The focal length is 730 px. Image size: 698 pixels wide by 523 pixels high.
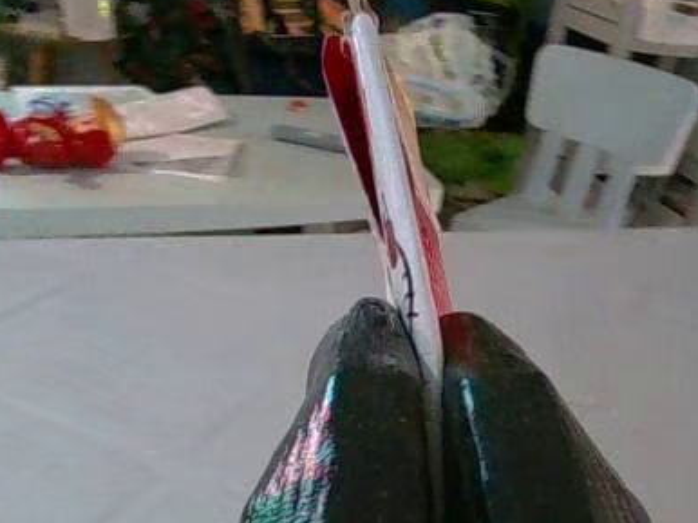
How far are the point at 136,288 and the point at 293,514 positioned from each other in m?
0.282

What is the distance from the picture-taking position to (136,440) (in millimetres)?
247

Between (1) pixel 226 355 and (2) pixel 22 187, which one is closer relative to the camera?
(1) pixel 226 355

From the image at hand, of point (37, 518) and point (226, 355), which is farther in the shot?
point (226, 355)

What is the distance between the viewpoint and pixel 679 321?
0.403 metres

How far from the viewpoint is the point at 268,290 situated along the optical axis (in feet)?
1.138

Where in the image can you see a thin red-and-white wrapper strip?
[377,143]

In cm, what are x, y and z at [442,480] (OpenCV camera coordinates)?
(0.9, 2.1, 7.0)

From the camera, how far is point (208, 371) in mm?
287

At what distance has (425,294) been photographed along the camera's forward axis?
91 millimetres

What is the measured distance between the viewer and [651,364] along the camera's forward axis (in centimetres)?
35.7

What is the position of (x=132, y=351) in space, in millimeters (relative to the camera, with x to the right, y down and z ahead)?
(-85, 36, 289)

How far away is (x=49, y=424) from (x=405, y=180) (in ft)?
0.633

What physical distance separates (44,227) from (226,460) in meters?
0.851

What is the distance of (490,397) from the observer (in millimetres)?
70

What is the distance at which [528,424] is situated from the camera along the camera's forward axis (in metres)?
0.067
